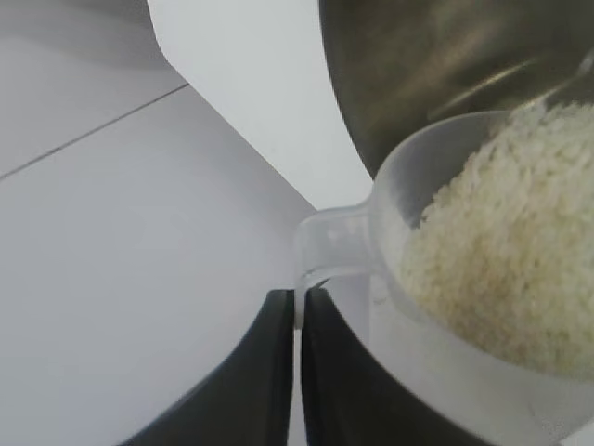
viewer distance to the point at [95, 166]: 53.2 cm
the point at [239, 360]-the point at [58, 66] closer to camera: the point at [239, 360]
sensor-to-point at [290, 322] distance: 9.9 cm
